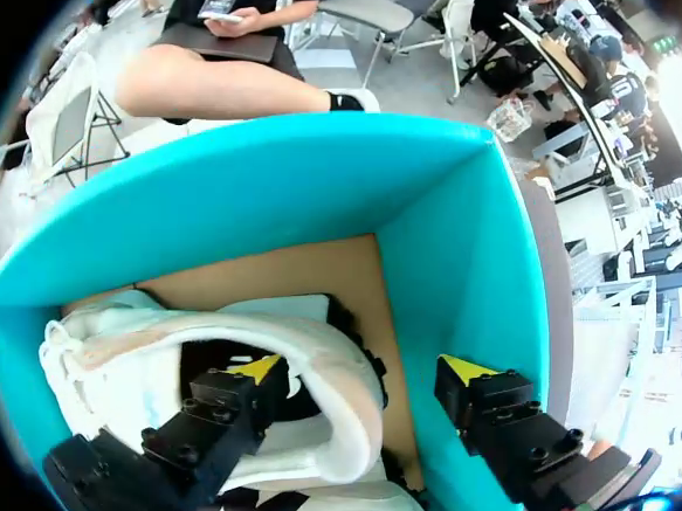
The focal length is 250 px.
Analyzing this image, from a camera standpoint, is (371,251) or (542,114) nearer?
(371,251)

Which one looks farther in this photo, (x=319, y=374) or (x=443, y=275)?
(x=443, y=275)

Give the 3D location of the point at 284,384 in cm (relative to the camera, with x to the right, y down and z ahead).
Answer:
(-2.8, 6.0, 10.3)

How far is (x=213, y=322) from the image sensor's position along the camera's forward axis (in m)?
0.088

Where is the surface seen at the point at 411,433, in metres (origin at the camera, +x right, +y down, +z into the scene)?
(0.062, 0.167, 0.180)

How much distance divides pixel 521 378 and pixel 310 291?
149 mm

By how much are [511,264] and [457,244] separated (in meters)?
0.030

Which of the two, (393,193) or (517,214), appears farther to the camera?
(393,193)

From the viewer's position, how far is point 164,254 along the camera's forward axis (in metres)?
0.114

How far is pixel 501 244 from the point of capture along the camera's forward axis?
2.97 inches

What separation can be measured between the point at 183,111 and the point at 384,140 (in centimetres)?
35.5

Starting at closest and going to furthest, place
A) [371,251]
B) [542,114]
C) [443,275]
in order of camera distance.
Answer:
[443,275] → [371,251] → [542,114]

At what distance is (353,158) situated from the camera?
72 mm

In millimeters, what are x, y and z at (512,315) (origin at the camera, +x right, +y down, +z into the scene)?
(63, 22, 73)

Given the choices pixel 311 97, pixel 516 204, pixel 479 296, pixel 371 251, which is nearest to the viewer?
pixel 516 204

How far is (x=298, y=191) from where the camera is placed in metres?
0.089

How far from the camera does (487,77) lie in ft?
4.611

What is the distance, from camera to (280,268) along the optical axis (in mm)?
180

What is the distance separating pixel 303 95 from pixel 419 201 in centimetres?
39.2

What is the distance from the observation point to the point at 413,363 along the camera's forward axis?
16.5 centimetres

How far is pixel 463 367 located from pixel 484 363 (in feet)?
0.051

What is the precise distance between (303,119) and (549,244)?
14.46 inches

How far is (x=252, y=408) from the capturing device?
7.1 centimetres
